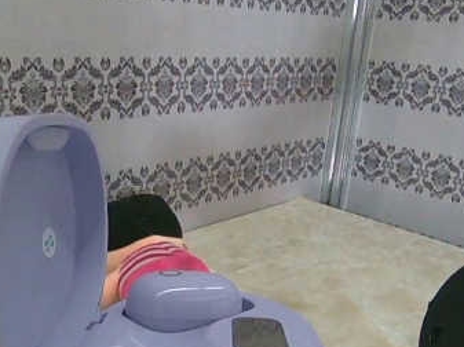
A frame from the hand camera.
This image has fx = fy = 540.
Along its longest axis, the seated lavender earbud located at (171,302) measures 2.0cm.
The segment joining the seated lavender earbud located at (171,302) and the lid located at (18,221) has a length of 2.8cm.
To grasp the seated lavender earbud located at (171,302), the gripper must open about 1.1cm.
